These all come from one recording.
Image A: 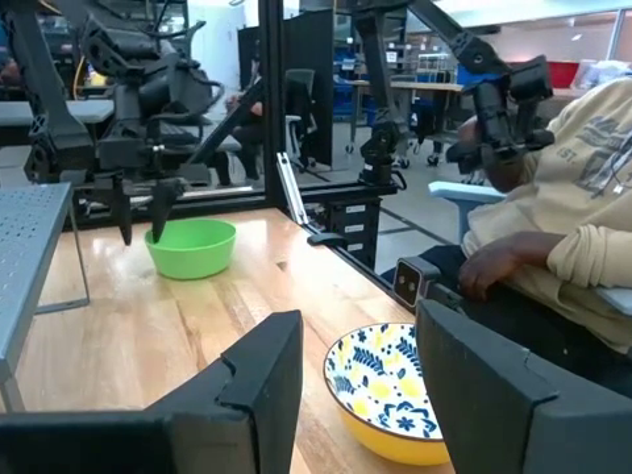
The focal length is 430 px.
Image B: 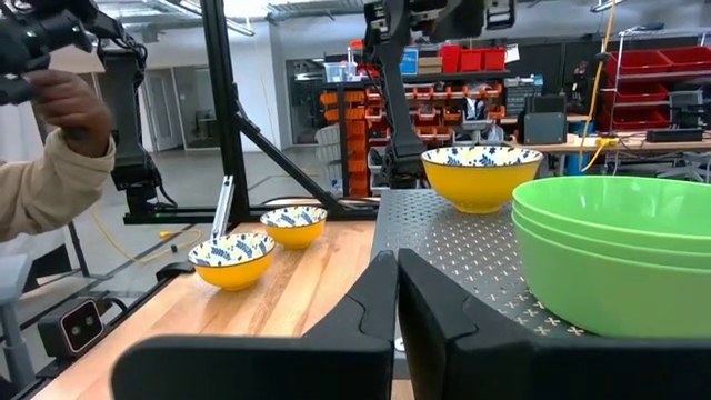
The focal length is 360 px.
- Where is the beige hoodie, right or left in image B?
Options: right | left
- left
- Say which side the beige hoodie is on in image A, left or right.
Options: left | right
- right
